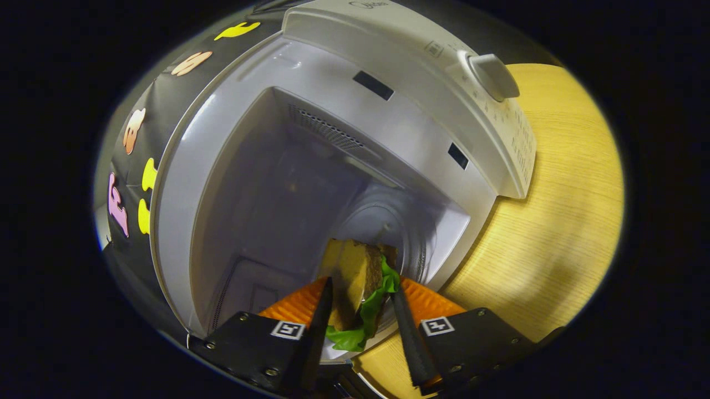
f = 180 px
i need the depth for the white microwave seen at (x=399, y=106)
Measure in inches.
Roughly 3.3 in from the viewpoint.
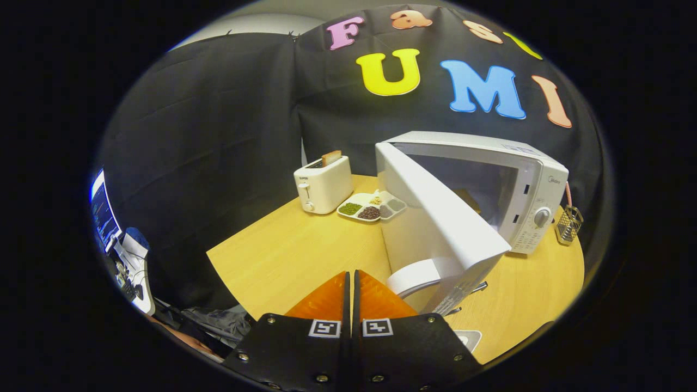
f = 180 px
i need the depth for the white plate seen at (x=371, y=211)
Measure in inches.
Roughly 21.3 in from the viewpoint.
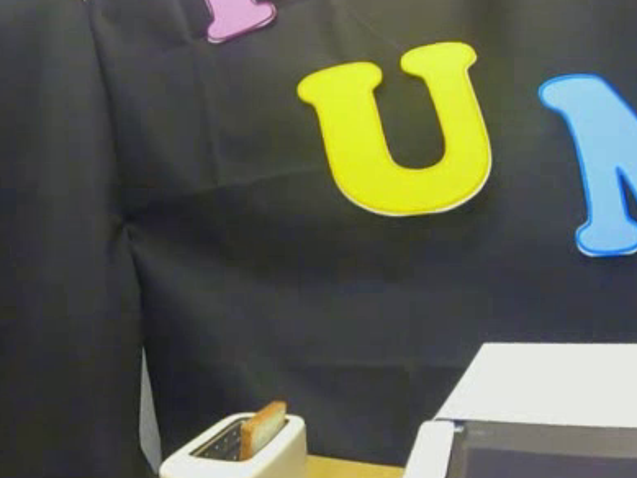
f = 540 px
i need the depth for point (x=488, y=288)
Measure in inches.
Roughly 33.1 in from the viewpoint.
